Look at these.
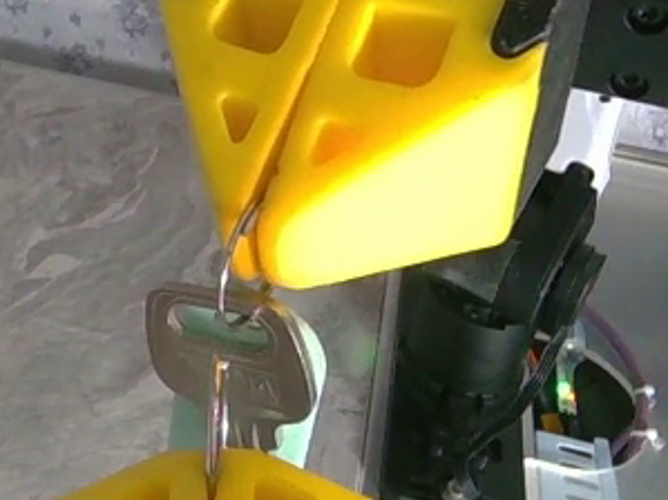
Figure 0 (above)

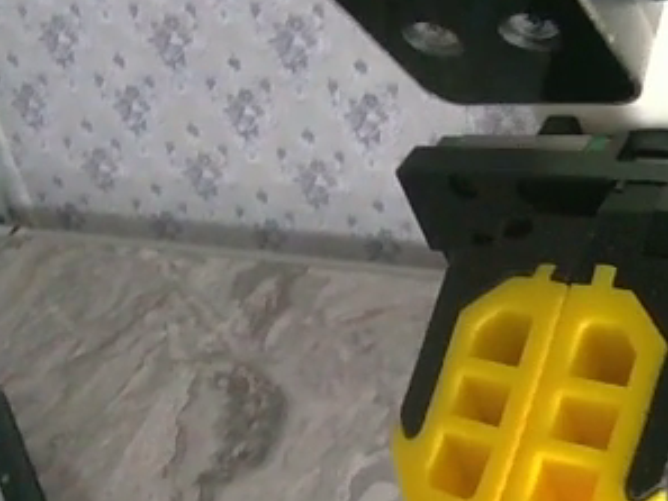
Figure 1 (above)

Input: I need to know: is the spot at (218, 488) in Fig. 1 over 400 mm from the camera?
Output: Yep
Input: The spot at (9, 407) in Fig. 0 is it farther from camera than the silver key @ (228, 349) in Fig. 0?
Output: Yep
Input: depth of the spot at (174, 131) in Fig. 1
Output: The spot at (174, 131) in Fig. 1 is at a depth of 844 mm.
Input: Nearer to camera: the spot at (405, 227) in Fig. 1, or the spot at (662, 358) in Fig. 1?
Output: Between the spot at (405, 227) in Fig. 1 and the spot at (662, 358) in Fig. 1, the one more in the foreground is the spot at (662, 358) in Fig. 1.
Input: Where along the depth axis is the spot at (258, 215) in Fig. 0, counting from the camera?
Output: In camera coordinates, the spot at (258, 215) in Fig. 0 has a depth of 104 mm.
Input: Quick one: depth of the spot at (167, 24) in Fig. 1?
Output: The spot at (167, 24) in Fig. 1 is at a depth of 782 mm.
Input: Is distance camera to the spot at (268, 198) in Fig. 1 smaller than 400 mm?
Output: Nope
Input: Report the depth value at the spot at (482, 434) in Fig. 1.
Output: By my estimate, the spot at (482, 434) in Fig. 1 is 144 mm from the camera.
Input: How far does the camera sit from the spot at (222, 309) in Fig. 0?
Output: The image puts the spot at (222, 309) in Fig. 0 at a depth of 107 mm.
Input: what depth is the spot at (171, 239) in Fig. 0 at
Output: Relative to the camera, the spot at (171, 239) in Fig. 0 sits at a depth of 570 mm.
